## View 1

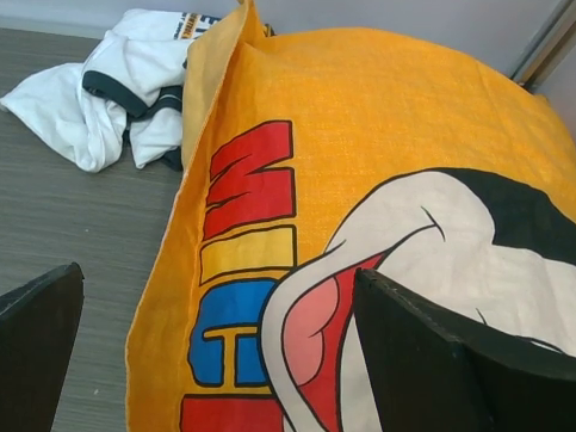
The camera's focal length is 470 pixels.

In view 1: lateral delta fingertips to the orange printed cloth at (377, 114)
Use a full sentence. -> Seen from the wrist camera, the orange printed cloth at (377, 114) is offset from the fingertips by 4.2 inches to the right.
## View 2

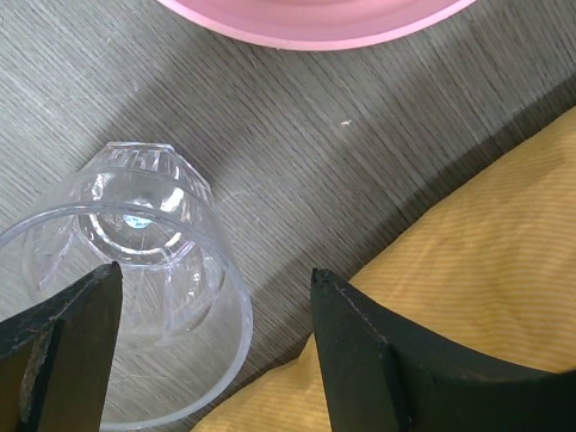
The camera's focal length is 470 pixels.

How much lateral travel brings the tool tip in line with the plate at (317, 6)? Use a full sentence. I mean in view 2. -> The lateral move that lines the hand up with the plate at (317, 6) is 1.4 inches to the right.
